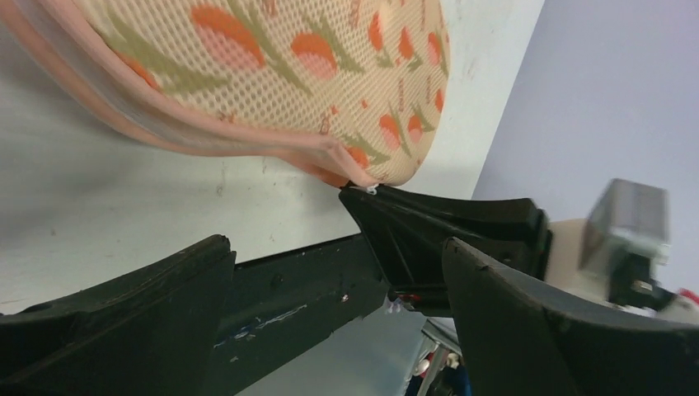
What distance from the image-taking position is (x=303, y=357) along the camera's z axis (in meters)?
0.406

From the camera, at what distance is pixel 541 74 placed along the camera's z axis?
27.50 inches

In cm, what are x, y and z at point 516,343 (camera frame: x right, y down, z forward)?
(3.9, 3.2, 8.2)

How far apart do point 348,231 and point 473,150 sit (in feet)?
1.171

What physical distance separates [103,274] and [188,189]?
0.062 meters

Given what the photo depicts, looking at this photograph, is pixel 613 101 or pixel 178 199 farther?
pixel 613 101

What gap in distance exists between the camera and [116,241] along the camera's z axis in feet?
0.610

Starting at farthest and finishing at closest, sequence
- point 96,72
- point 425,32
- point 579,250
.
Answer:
point 425,32, point 579,250, point 96,72

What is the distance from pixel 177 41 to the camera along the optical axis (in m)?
0.117

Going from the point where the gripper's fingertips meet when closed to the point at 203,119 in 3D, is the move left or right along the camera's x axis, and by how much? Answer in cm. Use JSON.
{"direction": "left", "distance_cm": 4.7}

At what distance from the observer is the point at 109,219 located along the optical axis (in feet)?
0.587

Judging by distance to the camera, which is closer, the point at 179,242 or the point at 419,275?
the point at 179,242

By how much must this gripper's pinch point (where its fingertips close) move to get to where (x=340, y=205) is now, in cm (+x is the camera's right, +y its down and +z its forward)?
(-0.1, -1.4, 20.0)

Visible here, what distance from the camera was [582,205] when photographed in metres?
0.675

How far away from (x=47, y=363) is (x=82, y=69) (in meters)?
0.089

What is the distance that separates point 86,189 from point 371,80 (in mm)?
158

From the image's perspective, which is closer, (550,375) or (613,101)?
(550,375)

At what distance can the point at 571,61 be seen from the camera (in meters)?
0.670

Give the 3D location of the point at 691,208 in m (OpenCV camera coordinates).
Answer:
(0.574, 0.010, 0.588)

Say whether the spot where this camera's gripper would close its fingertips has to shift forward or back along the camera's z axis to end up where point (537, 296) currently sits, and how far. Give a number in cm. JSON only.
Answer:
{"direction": "back", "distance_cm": 6.6}

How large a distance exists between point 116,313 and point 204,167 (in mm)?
148

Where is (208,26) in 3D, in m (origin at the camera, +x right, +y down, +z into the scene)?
(-0.049, -0.062, 0.125)

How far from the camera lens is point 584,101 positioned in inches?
26.04

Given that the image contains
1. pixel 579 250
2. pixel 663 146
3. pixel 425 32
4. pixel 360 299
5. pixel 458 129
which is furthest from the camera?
pixel 663 146

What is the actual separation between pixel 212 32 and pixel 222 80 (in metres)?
0.016

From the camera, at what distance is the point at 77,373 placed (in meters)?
0.066

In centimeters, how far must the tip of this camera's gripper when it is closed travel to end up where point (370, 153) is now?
8.6
